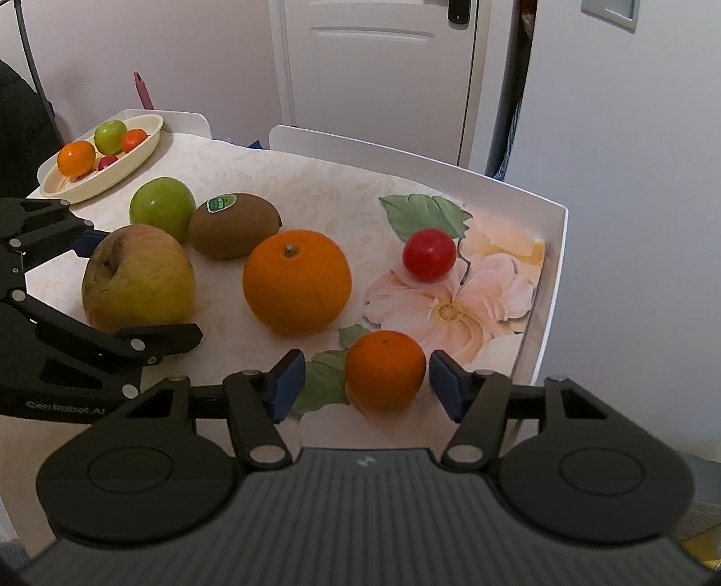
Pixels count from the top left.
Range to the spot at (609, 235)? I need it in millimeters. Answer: I'd estimate 260 millimeters.
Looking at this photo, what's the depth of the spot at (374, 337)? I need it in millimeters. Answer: The spot at (374, 337) sits about 150 millimeters away.
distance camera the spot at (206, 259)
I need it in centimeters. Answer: Estimated at 22.2 centimeters.
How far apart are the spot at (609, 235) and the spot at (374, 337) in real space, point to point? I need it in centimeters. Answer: About 26.7 centimeters apart.
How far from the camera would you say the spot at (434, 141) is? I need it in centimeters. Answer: About 113.1 centimeters.
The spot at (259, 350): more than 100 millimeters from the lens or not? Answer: yes
